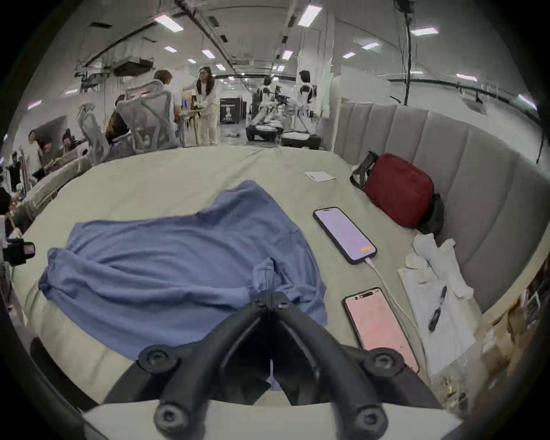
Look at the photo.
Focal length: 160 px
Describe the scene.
A black gripper reaches over a pale, padded surface where a blue garment is spread out. To the right are two phones with lit screens, a red bag, and some white paper with a pen on it. Behind them is a large, brightly lit room with people, mesh-backed chairs and what look like robots.
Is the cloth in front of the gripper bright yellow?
No, the cloth in front of the gripper is blue.
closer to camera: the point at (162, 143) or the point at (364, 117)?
the point at (364, 117)
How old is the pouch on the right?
I can't tell its age from the photo.
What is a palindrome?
A palindrome is a word or phrase that reads the same forwards and backwards, such as "level".
